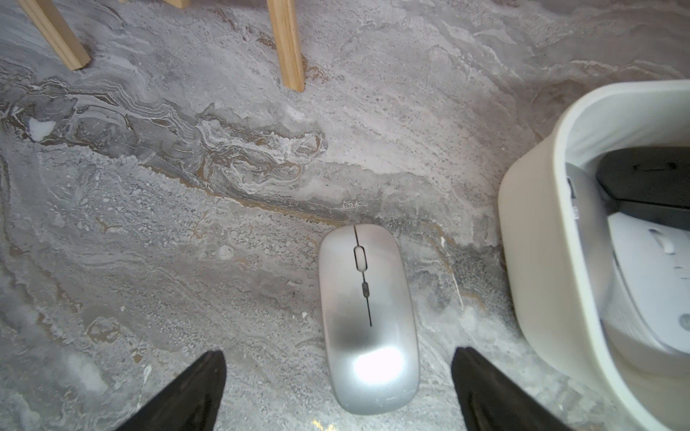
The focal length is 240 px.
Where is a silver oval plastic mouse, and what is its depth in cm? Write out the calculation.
Pixel: (372, 352)
Edge pixels: (324, 324), (413, 313)
Apparent size = √((413 − 324)² + (324 − 313)²) = 90 px
Physical size ≈ 5.4 cm
Distance from the camera = focal length × physical size / apparent size = 240 × 5.4 / 90 = 14.4 cm
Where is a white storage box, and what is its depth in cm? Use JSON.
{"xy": [561, 313], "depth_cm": 11.8}
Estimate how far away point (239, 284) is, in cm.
16.9
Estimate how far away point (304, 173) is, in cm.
18.5
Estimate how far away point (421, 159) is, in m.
0.188
